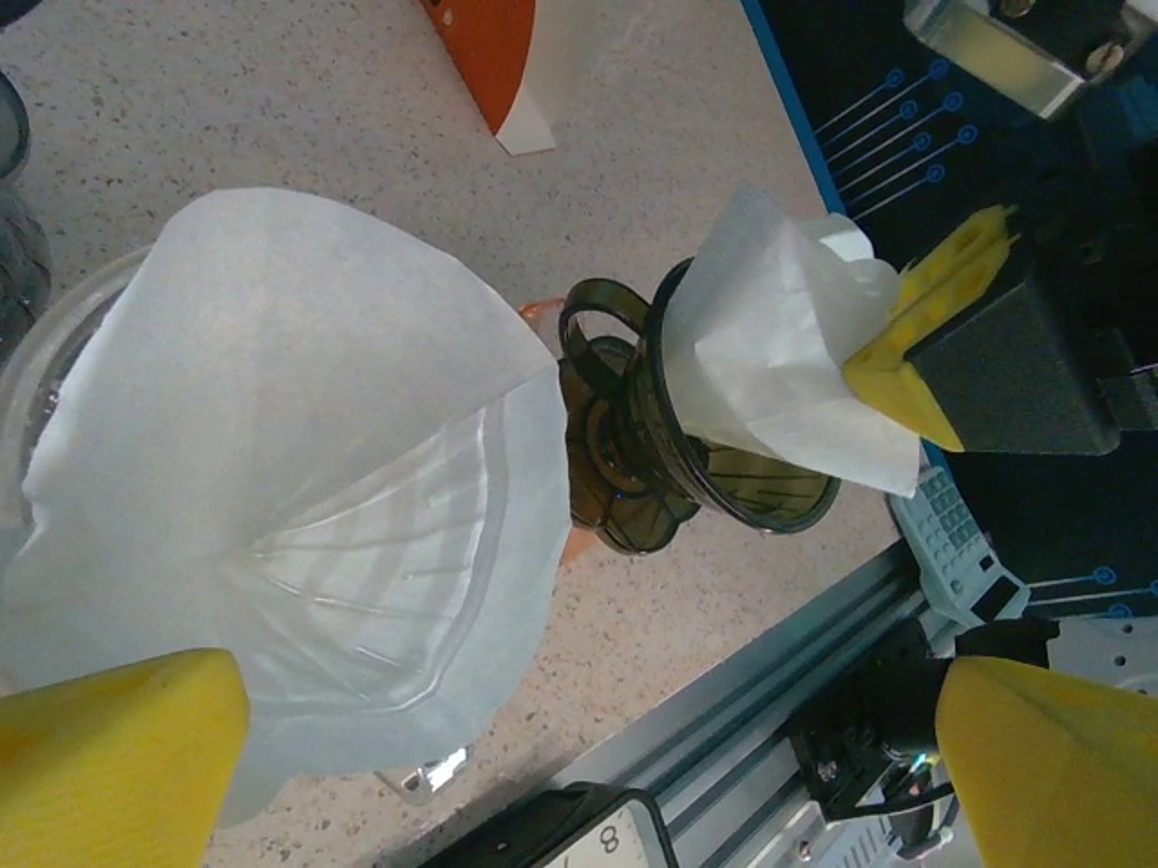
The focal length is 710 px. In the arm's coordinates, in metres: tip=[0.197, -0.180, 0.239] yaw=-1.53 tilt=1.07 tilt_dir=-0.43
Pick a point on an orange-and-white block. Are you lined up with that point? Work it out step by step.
Orange-and-white block: at (520, 53)
Where the gripper would land if lowered vertically: (410, 707)
Offset right in the picture ≈ 0.082 m
Offset up in the picture ≈ 0.365 m
Picture right, in the arm's axes = (cos(yaw), sin(yaw)) = (cos(-1.53), sin(-1.53)) = (0.041, -0.999)
Picture up, in the arm's axes = (-sin(yaw), cos(yaw)) = (0.999, 0.041)
Move = offset right × picture right + offset up × picture up = 0.082 × (0.041, -0.999) + 0.365 × (0.999, 0.041) = (0.368, -0.067) m
Target = tip + move = (0.197, -0.180) + (0.368, -0.067) = (0.565, -0.247) m
Distance to move = √(0.368² + (-0.067)²) = 0.374 m
Lined up (within 0.02 m)? 0.374 ≥ 0.02, so no
